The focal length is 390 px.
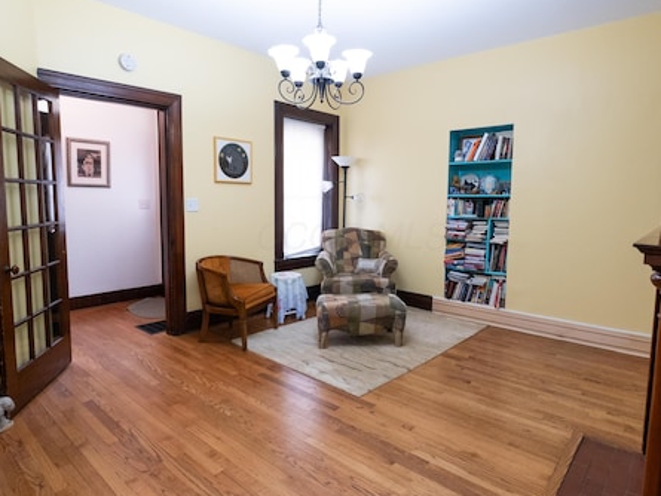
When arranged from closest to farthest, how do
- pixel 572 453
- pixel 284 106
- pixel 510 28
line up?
pixel 572 453 → pixel 510 28 → pixel 284 106

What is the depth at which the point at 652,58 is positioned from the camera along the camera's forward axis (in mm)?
2906

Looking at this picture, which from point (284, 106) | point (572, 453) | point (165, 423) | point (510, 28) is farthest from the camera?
point (284, 106)

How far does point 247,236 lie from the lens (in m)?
4.13

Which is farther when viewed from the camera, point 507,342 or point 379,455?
point 507,342

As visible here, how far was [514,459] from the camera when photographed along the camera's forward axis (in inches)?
75.6

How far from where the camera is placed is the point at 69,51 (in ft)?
9.53

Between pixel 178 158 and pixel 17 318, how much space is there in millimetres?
1667

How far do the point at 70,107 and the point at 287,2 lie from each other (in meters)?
2.97

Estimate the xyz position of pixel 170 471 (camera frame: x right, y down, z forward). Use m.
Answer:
(-0.74, 1.04, 1.90)

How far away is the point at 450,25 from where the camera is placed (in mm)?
3203

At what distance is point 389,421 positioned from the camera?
2.27m

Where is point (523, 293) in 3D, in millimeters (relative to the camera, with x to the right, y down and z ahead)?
(1902, 439, 3739)

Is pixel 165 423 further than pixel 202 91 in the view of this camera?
No

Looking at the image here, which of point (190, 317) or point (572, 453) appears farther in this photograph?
point (190, 317)

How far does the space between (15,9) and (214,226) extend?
2037 mm

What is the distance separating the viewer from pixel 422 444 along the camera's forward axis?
2.05 meters

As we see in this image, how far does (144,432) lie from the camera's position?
2.21 metres

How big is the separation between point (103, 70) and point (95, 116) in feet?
5.79

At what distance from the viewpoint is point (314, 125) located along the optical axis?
4791mm

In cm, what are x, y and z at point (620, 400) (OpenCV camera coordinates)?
(186, 97, 244)

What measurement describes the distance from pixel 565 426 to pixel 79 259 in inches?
191

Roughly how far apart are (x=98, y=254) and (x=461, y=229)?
413 cm
